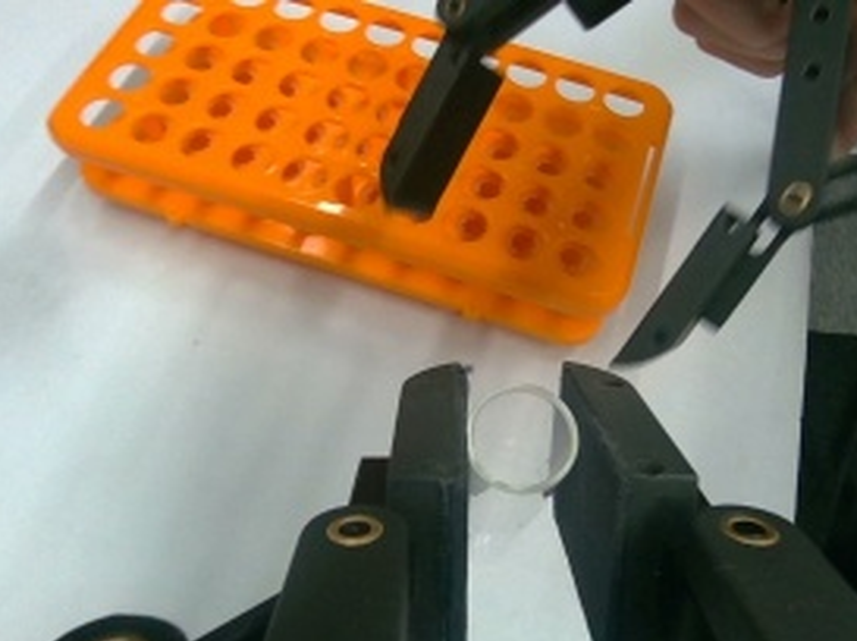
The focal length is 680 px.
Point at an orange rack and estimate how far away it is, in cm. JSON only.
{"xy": [224, 117], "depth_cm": 28.9}
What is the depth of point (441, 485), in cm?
7.8
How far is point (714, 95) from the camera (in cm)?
36.9
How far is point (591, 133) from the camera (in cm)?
28.8
